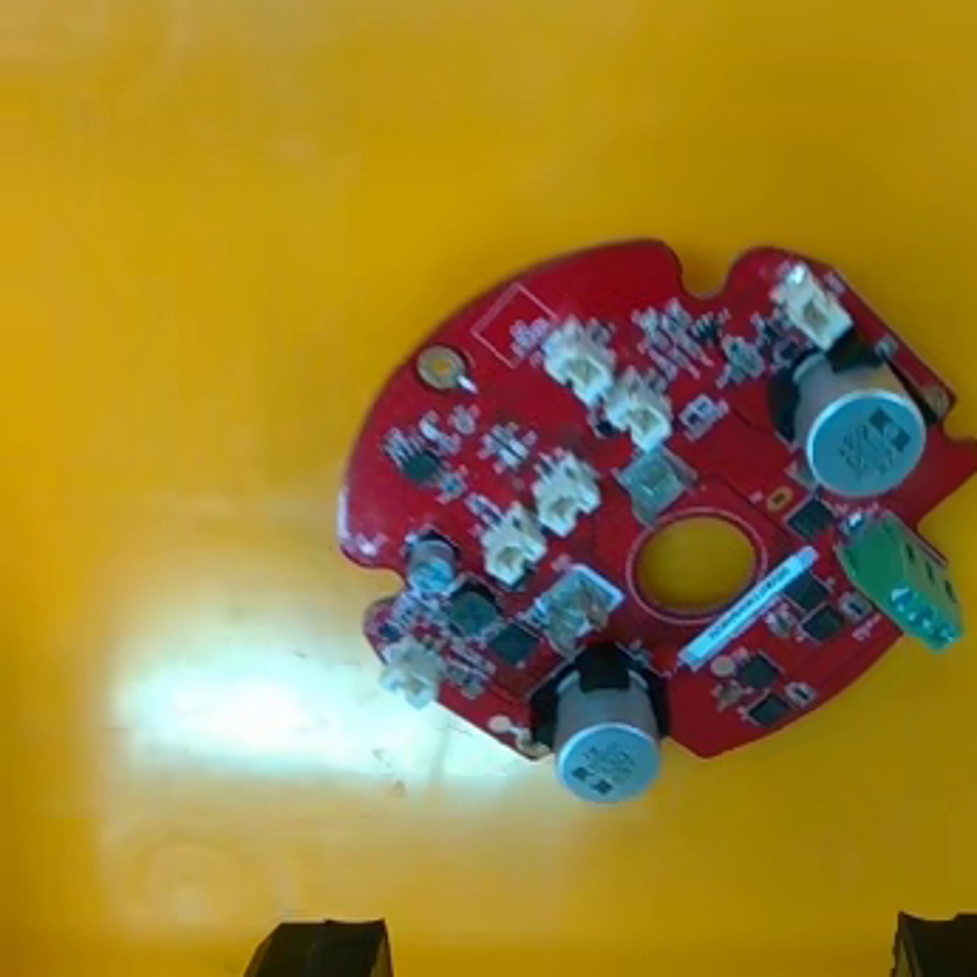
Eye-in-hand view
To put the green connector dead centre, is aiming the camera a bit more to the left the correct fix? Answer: no
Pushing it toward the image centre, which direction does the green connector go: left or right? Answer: left
